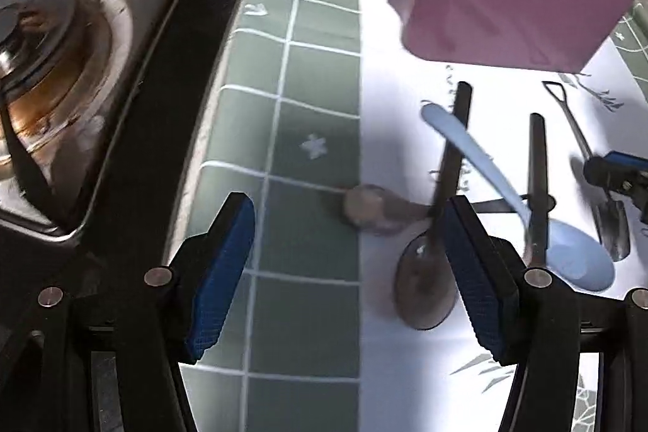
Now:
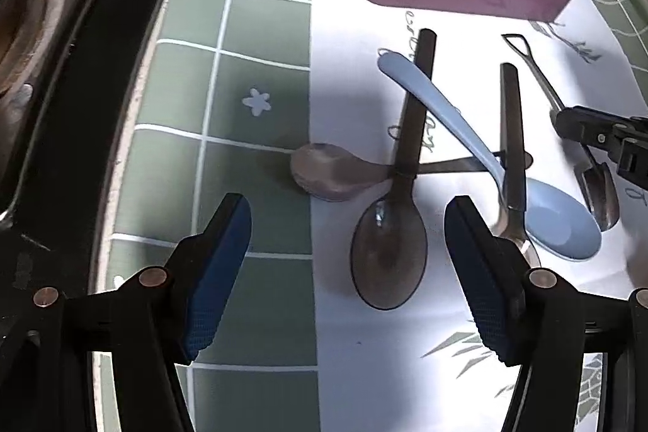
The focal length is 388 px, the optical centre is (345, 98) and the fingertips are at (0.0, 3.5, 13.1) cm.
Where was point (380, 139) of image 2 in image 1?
[422, 182]
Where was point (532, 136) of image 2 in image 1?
[556, 181]
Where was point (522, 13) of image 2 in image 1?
[551, 65]
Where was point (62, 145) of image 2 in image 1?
[132, 174]
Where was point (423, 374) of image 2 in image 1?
[452, 389]
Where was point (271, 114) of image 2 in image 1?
[327, 158]
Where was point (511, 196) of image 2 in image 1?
[535, 235]
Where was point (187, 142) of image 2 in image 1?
[251, 179]
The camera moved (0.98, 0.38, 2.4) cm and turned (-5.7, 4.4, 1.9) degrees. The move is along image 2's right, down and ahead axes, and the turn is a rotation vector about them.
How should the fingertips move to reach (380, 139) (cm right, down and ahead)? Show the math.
Match in image 1: (422, 182)
Lens distortion: too large to triangulate
Depth by eye ≈ 19.0 cm
Right of the camera = (x - centre x) * depth / focal length = (380 - 345) * 19.0 / 388 = 1.7 cm
Down from the camera = (y - centre y) * depth / focal length = (139 - 98) * 19.0 / 388 = 2.0 cm
From the fingertips = (right, down, depth) - fingertips = (1.7, 2.0, 19.0) - (0.0, 3.5, 13.1) = (1.7, -1.5, 5.9) cm
Between the fingers? no
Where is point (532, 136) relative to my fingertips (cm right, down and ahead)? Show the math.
Match in image 1: (556, 181)
Lens distortion: too large to triangulate
Depth by eye ≈ 21.5 cm
Right of the camera ≈ 11.3 cm
Down from the camera ≈ 2.3 cm
From the fingertips = (right, down, depth) - fingertips = (11.3, 2.3, 21.5) - (0.0, 3.5, 13.1) = (11.3, -1.2, 8.4) cm
Between the fingers? no
